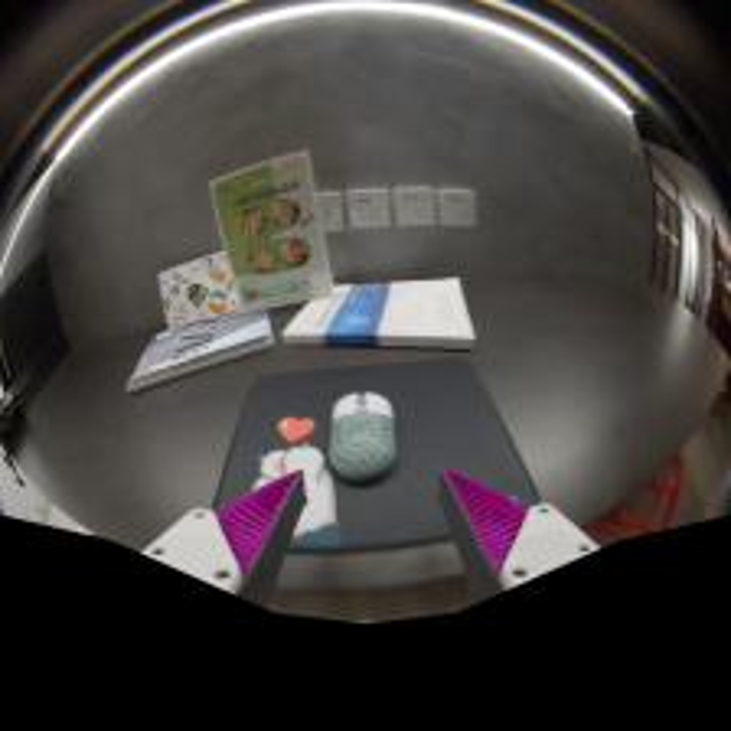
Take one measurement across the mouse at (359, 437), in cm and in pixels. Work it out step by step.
True size ≈ 5.6 cm
Edges: (331, 437), (393, 437)
Size in pixels = 393 - 331 = 62 px
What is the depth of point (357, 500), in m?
0.22
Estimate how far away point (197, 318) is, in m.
0.59
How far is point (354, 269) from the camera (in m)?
0.63
